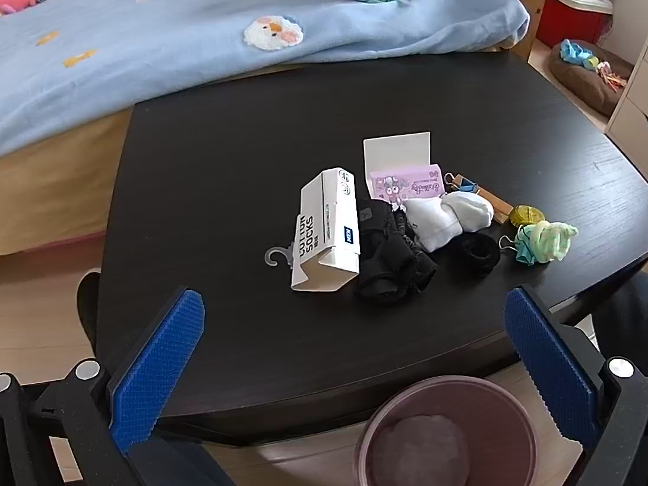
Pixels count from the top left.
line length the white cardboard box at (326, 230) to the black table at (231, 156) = 17.5 cm
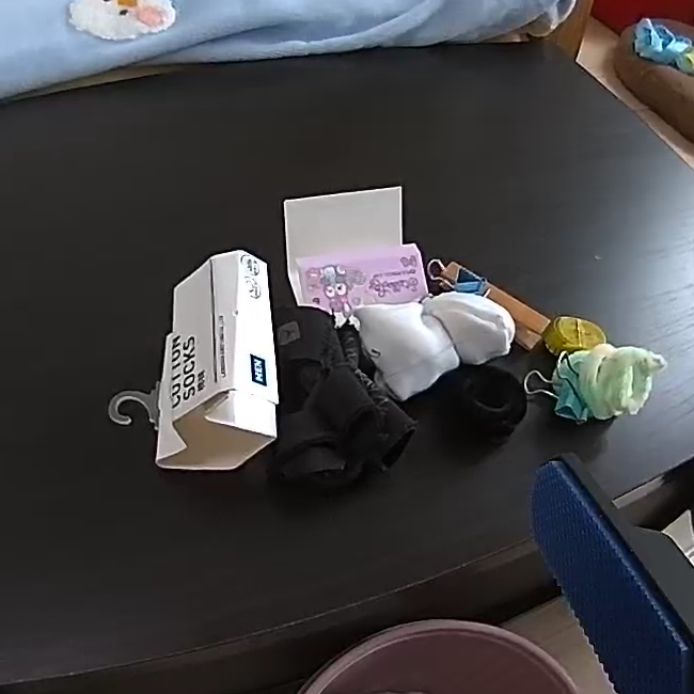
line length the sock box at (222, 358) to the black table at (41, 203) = 19.9 cm
